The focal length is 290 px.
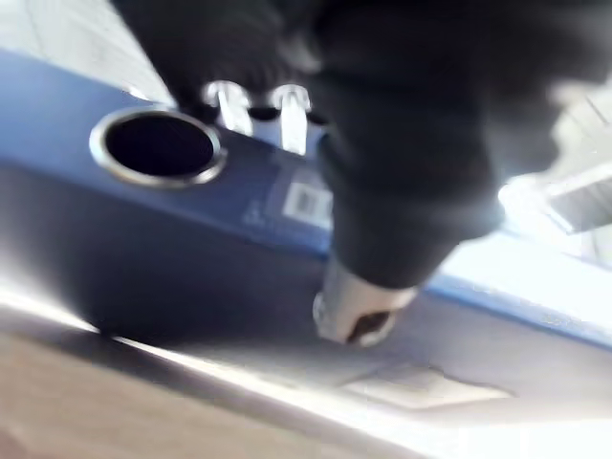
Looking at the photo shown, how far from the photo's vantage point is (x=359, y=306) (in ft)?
0.26

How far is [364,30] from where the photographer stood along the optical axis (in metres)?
0.04

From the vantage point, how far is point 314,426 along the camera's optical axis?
0.09 meters

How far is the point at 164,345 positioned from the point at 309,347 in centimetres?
7.9

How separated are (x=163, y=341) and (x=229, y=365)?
0.121 ft

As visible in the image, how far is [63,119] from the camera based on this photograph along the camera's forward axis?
0.08 metres

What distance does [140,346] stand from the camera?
148 millimetres

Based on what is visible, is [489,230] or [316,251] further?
[316,251]

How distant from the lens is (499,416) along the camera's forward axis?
6.20 inches

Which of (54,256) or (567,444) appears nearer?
(54,256)

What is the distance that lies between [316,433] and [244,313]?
4.9 centimetres

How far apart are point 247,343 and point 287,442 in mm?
63

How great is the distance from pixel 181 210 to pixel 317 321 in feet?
0.18

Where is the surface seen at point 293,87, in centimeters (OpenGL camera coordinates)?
(-0.5, 3.8, -7.5)

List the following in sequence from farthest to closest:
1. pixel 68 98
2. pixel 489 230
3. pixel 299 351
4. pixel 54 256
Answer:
1. pixel 299 351
2. pixel 54 256
3. pixel 68 98
4. pixel 489 230

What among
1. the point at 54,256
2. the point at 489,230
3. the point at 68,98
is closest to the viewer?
the point at 489,230

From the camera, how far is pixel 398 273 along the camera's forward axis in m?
0.07

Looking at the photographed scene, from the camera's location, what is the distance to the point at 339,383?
156 mm

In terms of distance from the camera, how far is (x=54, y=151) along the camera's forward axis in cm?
7.4

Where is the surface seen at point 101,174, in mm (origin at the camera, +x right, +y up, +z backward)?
(-56, 16, -76)

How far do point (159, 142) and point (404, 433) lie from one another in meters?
0.20

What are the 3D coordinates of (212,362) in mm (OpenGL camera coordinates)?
(-55, -70, -160)

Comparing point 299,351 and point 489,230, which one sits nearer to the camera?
point 489,230
